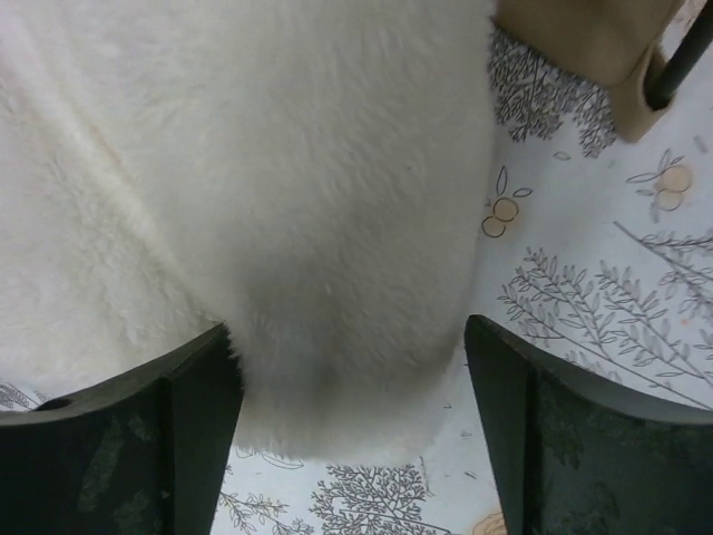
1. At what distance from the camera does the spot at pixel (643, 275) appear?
approximately 16.4 cm
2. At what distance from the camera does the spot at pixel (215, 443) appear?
approximately 11.4 cm
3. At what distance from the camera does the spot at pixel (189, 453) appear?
approximately 9.7 cm
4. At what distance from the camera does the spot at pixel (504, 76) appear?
approximately 16.5 cm
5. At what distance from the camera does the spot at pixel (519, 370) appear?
approximately 9.9 cm
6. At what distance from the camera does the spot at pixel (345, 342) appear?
approximately 14.6 cm
